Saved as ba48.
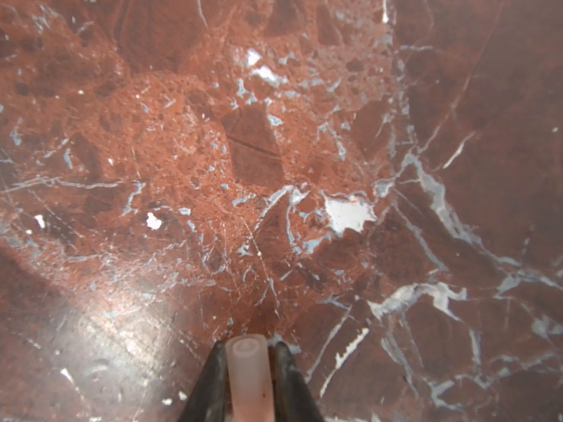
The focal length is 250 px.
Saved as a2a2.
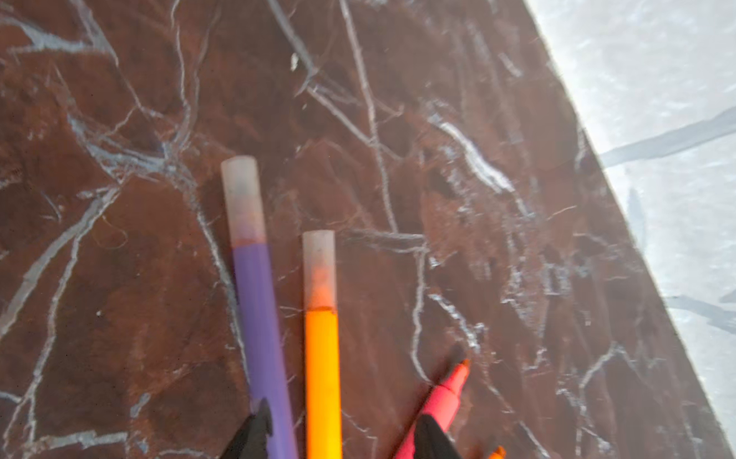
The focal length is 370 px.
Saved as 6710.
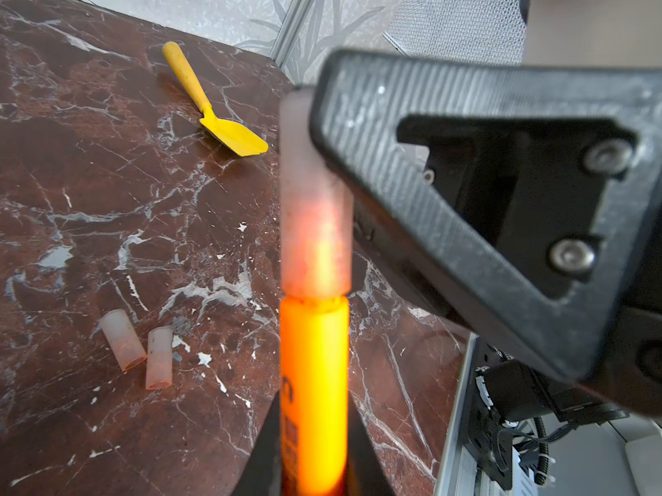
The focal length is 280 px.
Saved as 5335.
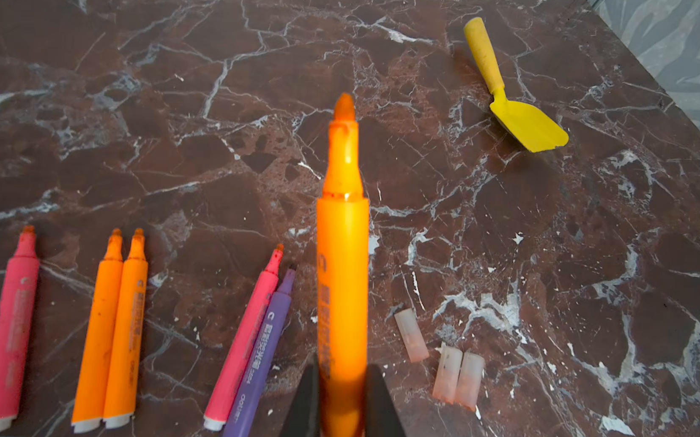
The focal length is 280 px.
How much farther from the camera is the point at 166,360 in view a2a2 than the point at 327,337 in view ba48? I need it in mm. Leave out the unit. 35
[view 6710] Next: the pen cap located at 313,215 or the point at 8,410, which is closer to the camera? pen cap located at 313,215
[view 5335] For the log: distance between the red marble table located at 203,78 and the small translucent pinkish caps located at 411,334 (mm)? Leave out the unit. 315
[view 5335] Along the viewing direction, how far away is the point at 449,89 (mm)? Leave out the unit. 369
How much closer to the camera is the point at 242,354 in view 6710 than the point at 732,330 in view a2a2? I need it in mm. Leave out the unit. 264
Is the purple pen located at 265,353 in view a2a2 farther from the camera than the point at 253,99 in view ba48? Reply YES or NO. YES
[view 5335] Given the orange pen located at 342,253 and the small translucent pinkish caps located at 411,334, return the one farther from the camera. small translucent pinkish caps
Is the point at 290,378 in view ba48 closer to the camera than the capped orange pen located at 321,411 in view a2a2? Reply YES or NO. YES
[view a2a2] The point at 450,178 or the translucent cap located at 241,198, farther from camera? point at 450,178
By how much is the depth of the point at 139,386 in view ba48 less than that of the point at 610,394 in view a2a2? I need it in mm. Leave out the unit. 268
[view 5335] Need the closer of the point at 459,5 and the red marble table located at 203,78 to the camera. red marble table located at 203,78
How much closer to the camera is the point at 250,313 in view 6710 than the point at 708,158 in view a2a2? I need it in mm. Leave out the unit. 152
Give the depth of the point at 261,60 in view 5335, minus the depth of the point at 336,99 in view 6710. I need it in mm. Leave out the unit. 282
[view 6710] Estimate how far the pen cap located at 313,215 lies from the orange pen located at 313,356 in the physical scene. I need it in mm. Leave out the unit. 25
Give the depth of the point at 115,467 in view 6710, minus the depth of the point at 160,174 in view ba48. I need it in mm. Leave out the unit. 59
